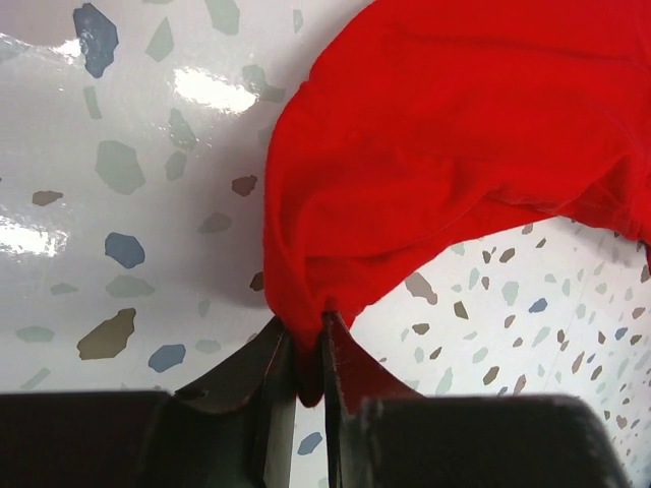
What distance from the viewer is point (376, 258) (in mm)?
190

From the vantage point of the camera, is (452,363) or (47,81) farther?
(452,363)

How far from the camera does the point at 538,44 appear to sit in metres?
0.208

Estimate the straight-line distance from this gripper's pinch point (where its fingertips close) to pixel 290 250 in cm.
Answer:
2.5

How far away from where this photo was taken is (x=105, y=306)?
0.506 feet

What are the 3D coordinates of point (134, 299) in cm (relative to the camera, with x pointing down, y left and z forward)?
(2.1, 7.9, 15.9)

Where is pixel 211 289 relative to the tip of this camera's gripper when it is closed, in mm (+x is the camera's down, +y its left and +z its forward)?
(-6, 44, 24)

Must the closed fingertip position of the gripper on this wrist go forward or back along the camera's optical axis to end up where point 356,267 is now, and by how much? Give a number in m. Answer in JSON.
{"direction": "forward", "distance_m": 0.035}

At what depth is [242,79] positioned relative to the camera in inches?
6.08

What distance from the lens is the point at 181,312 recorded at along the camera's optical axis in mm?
169

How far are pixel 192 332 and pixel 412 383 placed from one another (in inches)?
5.56

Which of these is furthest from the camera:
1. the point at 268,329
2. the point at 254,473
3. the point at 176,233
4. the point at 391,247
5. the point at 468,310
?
the point at 468,310

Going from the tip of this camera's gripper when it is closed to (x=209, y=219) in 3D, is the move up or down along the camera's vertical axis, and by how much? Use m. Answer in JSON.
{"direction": "up", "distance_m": 0.036}

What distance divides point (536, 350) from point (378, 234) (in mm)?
197

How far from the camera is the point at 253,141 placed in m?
0.163

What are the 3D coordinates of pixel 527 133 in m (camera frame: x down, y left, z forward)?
(-0.062, -0.106, 0.213)

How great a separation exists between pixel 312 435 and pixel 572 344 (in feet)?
0.758

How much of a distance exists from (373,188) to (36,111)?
127 mm

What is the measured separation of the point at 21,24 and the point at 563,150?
9.86 inches

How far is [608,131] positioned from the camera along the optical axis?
232mm

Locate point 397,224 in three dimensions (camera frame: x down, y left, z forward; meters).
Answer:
(-0.011, -0.030, 0.185)

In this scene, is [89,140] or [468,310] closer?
[89,140]

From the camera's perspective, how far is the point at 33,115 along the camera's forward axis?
0.128 meters

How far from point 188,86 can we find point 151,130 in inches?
0.85

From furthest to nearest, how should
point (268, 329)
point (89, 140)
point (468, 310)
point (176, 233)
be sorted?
point (468, 310), point (176, 233), point (89, 140), point (268, 329)

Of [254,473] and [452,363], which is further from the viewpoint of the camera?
[452,363]

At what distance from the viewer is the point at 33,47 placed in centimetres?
12.4
